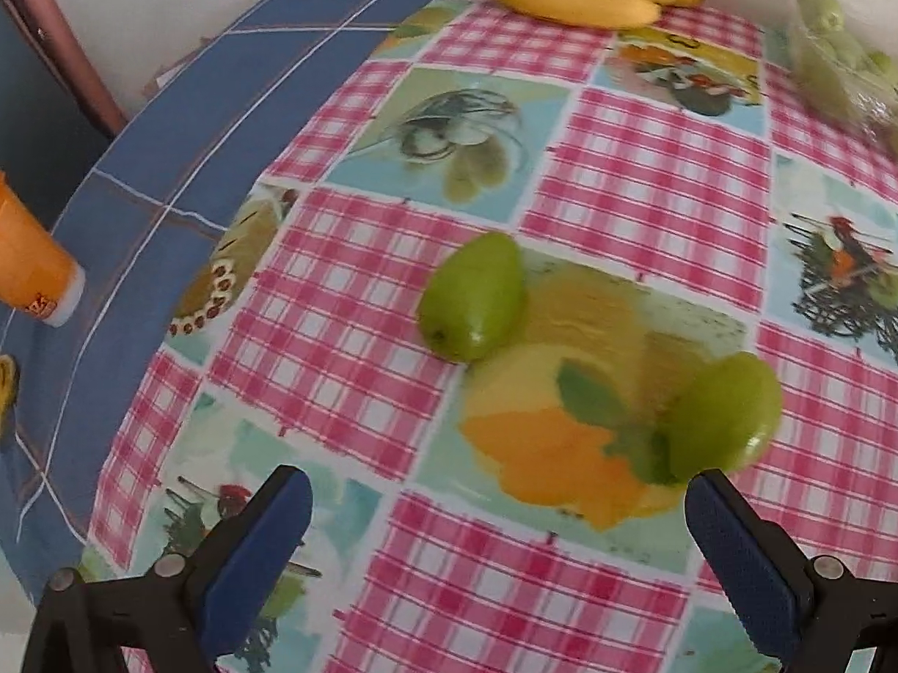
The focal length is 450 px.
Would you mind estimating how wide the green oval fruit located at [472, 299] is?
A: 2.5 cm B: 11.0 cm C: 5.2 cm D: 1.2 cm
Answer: C
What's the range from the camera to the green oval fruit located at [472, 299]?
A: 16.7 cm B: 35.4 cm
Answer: A
